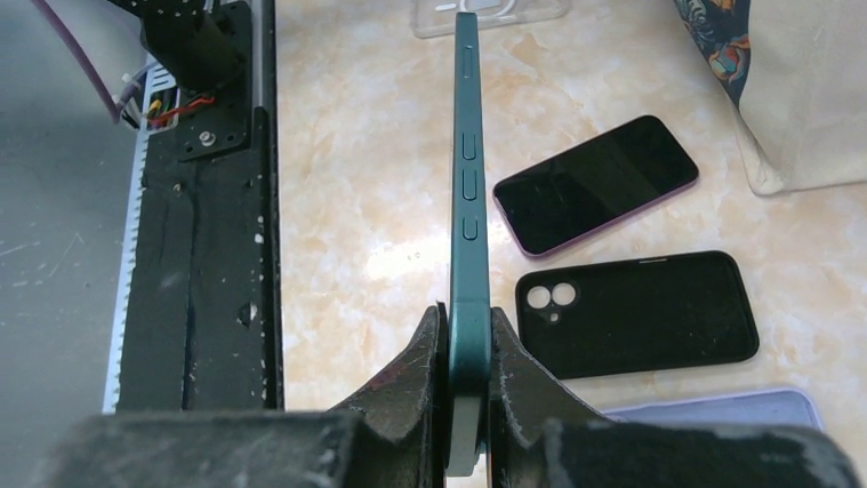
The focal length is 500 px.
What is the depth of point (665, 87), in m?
0.41
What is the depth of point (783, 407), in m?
0.30
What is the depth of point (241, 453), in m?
0.03
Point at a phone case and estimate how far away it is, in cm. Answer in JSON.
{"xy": [775, 407], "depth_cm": 29.8}
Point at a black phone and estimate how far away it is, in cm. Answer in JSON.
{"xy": [631, 167], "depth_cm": 37.7}
